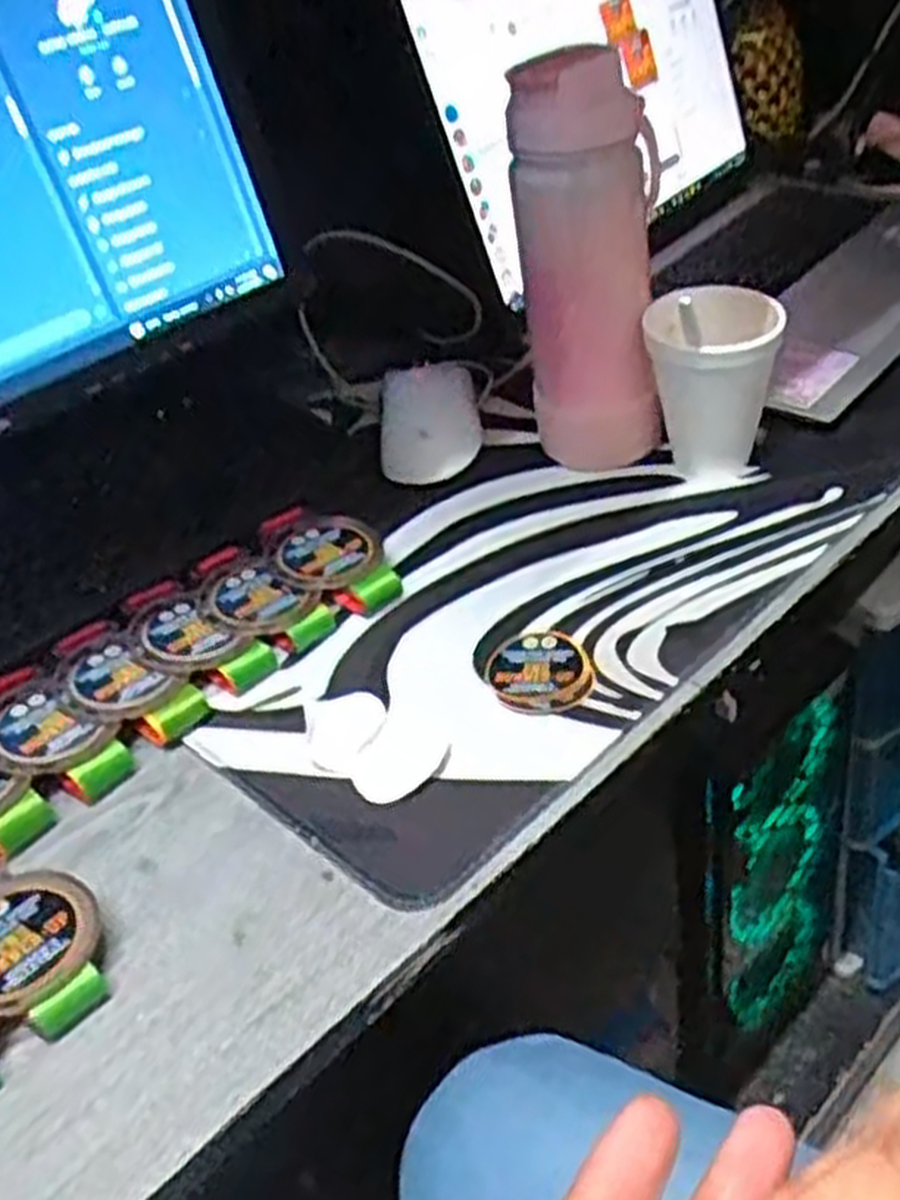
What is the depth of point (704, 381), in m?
0.61
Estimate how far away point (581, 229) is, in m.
0.61
